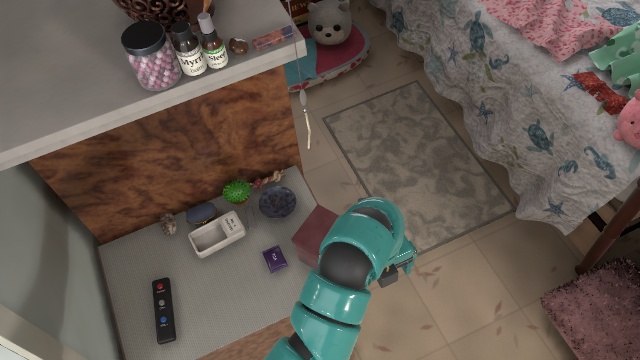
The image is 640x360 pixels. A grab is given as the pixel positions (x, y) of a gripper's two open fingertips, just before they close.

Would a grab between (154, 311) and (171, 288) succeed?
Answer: No

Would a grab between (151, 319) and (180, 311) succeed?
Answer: Yes

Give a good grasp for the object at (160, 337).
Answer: [[152, 312], [177, 305]]

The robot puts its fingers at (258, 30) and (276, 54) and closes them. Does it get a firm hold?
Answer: Yes

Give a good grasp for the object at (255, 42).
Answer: [[268, 30], [280, 48]]

